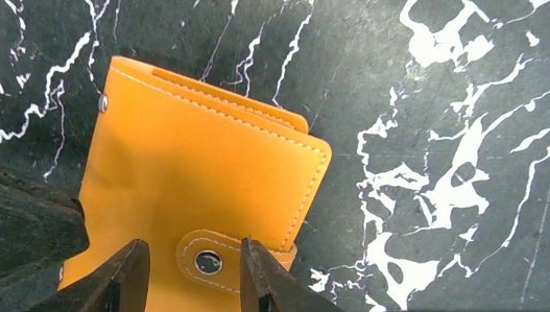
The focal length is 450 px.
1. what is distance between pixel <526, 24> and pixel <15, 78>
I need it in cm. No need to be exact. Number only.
17
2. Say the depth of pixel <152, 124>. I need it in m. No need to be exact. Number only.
0.15
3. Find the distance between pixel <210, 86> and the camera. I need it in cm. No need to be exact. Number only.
15
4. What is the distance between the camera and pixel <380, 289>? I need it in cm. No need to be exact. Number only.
18
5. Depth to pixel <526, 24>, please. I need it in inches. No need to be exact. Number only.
6
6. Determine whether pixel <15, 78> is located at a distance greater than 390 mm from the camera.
no
